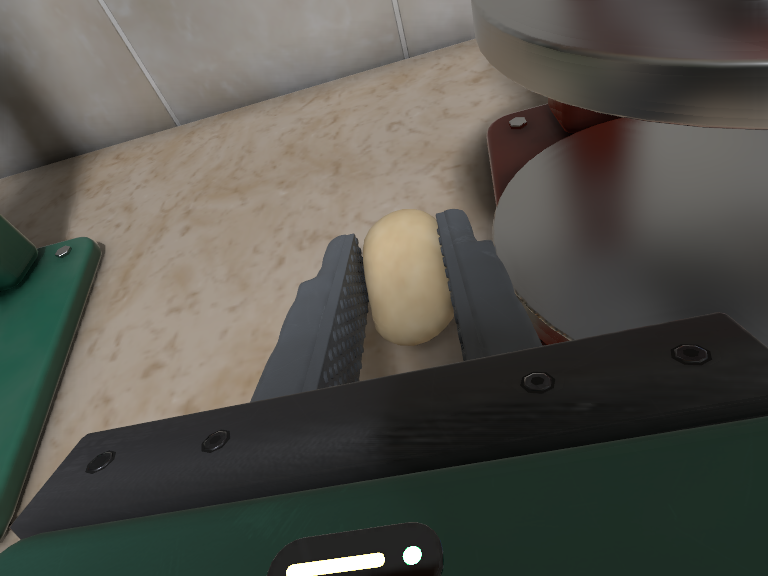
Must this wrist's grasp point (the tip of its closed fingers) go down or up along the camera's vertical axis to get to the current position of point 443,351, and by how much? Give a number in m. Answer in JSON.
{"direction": "down", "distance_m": 0.045}

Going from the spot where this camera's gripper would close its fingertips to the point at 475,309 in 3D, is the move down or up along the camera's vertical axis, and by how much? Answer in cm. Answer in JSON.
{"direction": "down", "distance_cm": 2.0}

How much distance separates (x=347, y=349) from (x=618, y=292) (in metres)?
0.116

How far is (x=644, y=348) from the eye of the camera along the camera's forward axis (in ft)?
0.221

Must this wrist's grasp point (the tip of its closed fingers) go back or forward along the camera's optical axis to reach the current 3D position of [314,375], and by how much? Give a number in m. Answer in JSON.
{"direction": "back", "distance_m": 0.082}

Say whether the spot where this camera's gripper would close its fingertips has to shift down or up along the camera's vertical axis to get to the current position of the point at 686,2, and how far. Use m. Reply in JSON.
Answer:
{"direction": "up", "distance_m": 0.049}

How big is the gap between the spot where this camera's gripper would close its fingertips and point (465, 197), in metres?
0.123

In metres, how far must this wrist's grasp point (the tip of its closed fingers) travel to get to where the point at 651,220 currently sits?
0.112

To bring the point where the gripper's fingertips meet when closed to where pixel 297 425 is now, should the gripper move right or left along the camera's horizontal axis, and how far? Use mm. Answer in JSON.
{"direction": "left", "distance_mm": 20}

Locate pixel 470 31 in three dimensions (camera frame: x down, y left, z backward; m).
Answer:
(-0.247, -0.083, -0.449)

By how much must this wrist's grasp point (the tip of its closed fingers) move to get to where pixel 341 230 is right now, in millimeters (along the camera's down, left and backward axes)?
(-22, 35, -117)

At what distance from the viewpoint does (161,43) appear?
17.25 inches

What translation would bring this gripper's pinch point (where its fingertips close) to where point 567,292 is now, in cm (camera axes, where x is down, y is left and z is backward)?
(1.7, -6.7, -0.4)

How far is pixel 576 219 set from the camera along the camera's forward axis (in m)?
0.214

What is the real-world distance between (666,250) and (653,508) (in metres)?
0.173

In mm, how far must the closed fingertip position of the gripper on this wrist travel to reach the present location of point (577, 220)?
88

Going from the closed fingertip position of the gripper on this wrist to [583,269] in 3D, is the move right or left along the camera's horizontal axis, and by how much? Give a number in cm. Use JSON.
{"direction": "right", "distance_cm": 7.6}

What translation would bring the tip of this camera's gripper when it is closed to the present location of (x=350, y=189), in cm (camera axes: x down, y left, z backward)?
(-5.5, 3.1, -14.6)

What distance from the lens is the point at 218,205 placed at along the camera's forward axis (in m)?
0.362
